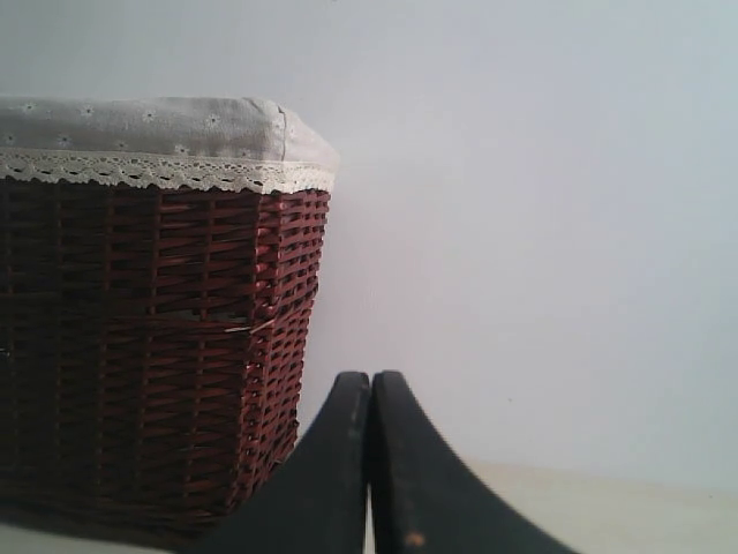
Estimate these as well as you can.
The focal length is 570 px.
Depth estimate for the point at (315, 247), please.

585mm

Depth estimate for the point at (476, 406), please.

677mm

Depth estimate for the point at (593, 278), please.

638mm

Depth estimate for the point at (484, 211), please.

635mm

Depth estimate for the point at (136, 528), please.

487mm

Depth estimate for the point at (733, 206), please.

612mm

